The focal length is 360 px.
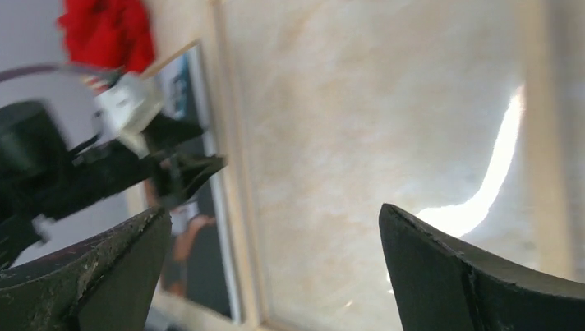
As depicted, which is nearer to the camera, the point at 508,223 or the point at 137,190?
the point at 508,223

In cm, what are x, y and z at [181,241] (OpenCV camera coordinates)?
(-19.1, 13.0, 60.7)

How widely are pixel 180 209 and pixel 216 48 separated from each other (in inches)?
11.08

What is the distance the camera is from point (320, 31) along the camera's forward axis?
33.8 centimetres

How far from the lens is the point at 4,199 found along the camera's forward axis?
31.5cm

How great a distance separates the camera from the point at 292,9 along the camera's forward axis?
36.0 centimetres

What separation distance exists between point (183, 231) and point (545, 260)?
0.51m

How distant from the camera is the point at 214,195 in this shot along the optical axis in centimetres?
51.0

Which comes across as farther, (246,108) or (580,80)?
(246,108)

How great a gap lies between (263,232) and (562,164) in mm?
314

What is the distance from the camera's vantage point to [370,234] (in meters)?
0.33

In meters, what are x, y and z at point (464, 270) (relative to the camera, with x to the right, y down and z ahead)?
(0.041, 0.025, 0.084)

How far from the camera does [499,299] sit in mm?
71

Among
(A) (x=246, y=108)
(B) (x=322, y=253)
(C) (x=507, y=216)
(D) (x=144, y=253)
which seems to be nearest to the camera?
(D) (x=144, y=253)

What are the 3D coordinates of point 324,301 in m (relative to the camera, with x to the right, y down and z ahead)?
(0.034, 0.146, 0.384)

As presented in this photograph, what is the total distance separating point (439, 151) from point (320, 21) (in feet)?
0.54

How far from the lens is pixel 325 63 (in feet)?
1.11

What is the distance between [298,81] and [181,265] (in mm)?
420

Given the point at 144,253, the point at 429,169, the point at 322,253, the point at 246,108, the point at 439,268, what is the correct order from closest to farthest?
the point at 439,268
the point at 144,253
the point at 429,169
the point at 322,253
the point at 246,108

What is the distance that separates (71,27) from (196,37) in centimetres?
27.5

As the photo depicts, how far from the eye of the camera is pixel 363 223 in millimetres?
333

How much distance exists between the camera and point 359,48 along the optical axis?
31.0 centimetres

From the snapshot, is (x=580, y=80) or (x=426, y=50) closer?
(x=580, y=80)
